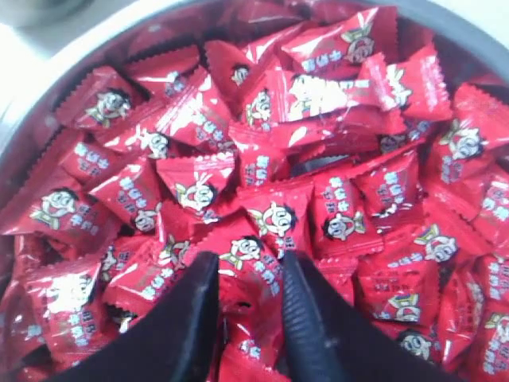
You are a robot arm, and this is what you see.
Find: distance between gripper tips and the red candy at x=130, y=191. (Unit: centimeters) Roughly is fine.
Answer: 6 centimeters
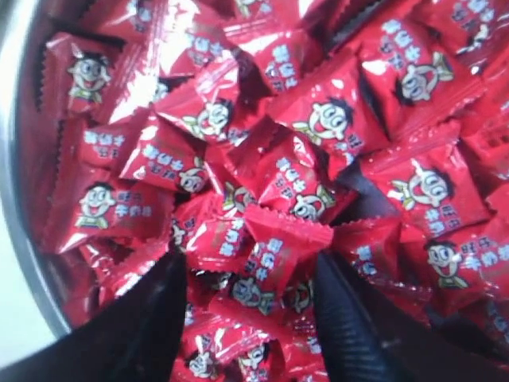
Find: distance between gripper tips and the red candy at x=328, y=109. (Unit: centimeters) Roughly is fine.
Answer: 6 centimeters
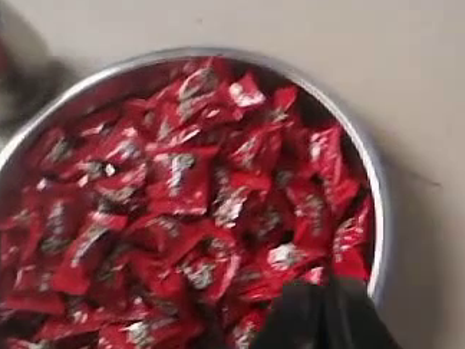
Find: distance between gripper tips and the red candy at x=164, y=213. (Unit: centimeters) Roughly is fine.
Answer: 28 centimeters
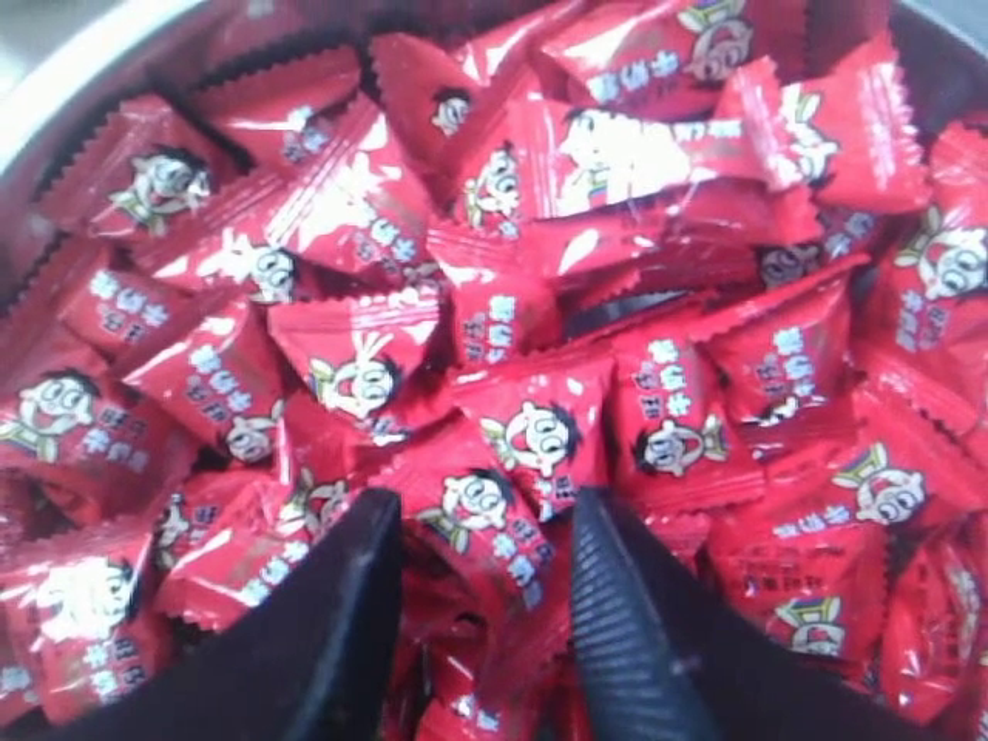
Find: distance between gripper tips and the steel bowl at x=142, y=45. (Unit: centimeters) Roughly is fine.
Answer: 10 centimeters
